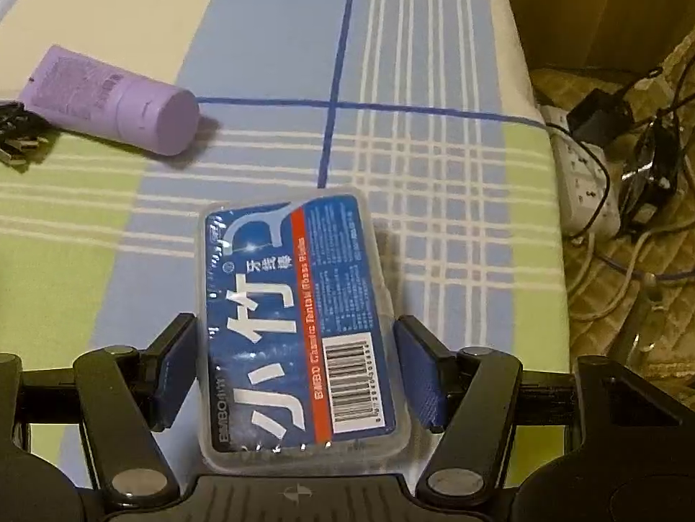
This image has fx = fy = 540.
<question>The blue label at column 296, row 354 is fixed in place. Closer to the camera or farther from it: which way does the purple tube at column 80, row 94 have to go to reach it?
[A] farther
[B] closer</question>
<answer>B</answer>
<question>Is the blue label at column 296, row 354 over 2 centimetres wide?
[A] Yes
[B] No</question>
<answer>A</answer>
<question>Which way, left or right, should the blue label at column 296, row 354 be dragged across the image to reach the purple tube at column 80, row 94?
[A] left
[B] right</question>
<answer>A</answer>
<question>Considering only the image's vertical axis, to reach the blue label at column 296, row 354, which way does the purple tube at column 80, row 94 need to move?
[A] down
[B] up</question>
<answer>A</answer>
